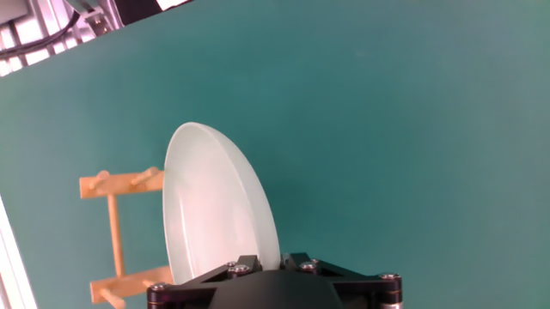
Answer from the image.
Q: depth from camera for the point at x=197, y=57
Measure in centimetres. Round it. Leave out the unit.
A: 53
Q: The point at x=307, y=23 is less than 110 cm from camera, true? Answer yes or no.
A: yes
Q: Compute the depth of the point at x=254, y=84 in camera coordinates. Measure in centimetres. Round it. Leave out the unit.
A: 52
Q: Would the point at x=61, y=173 be more than 20 cm from the camera in this shot? Answer yes or no.
A: yes
Q: What distance separates the point at x=528, y=44 from the camera? Measure in centimetres. Round it. Leave out the unit.
A: 52
Q: Depth estimate for the point at x=398, y=134, please. Measure in centimetres. Round it. Leave out the unit.
A: 51
Q: How far away does the point at x=463, y=20 sit from the point where this was shot? Measure in centimetres. Round it. Leave out the unit.
A: 52
